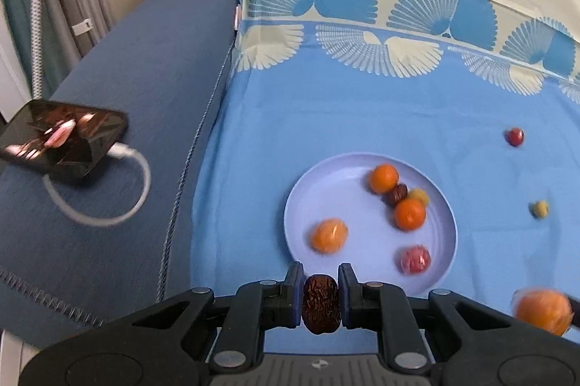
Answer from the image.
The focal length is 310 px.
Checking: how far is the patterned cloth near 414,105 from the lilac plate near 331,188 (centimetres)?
23.5 centimetres.
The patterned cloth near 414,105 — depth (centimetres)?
49.1 centimetres.
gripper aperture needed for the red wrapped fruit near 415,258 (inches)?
1.4 inches.
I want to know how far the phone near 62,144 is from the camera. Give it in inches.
7.3 inches.
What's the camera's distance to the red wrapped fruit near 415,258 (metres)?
0.308 metres.
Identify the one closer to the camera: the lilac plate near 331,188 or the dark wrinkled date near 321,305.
The dark wrinkled date.
